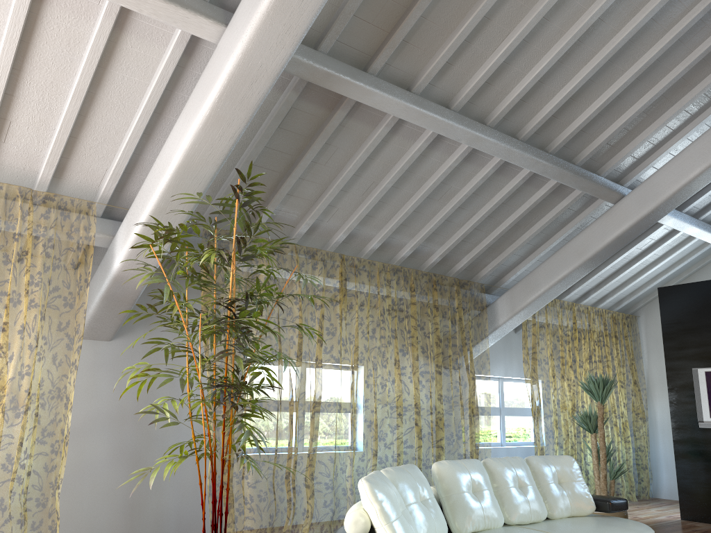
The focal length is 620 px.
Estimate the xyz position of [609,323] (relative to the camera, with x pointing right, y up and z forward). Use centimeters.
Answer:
(626, -141, 1515)

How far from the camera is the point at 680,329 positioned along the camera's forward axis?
7079mm

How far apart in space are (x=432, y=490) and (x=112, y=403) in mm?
2919

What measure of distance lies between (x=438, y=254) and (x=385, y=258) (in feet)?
1.93

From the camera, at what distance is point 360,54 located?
429cm

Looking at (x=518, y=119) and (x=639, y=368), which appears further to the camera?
(x=639, y=368)

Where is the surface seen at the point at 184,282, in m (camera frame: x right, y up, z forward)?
(-1.61, -0.15, 5.81)

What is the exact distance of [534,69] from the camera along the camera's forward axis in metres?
4.81

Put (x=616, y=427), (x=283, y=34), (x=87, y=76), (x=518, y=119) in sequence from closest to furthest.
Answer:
(x=283, y=34), (x=87, y=76), (x=518, y=119), (x=616, y=427)

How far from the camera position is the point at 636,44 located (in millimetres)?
4906

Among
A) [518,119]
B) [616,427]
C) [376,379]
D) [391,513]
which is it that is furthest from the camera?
[616,427]

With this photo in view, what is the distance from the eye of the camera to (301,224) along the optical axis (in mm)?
5556

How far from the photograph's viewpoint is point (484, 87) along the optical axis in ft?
15.9

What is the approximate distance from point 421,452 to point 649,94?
9297mm

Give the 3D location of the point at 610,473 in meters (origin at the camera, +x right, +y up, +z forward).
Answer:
(2.59, -2.10, 6.24)

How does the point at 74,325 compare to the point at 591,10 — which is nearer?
the point at 591,10

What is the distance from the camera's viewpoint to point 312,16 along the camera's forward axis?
10.9 feet

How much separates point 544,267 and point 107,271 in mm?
4480

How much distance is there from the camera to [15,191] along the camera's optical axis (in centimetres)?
1047

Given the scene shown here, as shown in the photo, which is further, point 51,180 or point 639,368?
point 639,368

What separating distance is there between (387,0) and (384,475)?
2930 mm

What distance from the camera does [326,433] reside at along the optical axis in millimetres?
10056

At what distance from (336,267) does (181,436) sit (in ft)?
18.7
